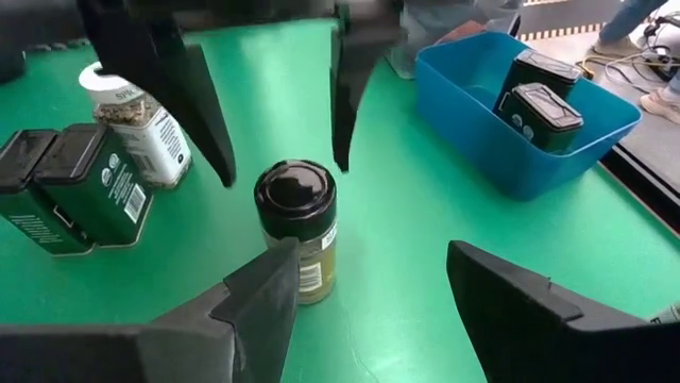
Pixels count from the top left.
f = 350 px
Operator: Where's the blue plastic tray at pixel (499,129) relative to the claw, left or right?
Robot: right
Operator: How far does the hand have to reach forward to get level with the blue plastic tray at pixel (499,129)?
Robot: around 20.3 cm
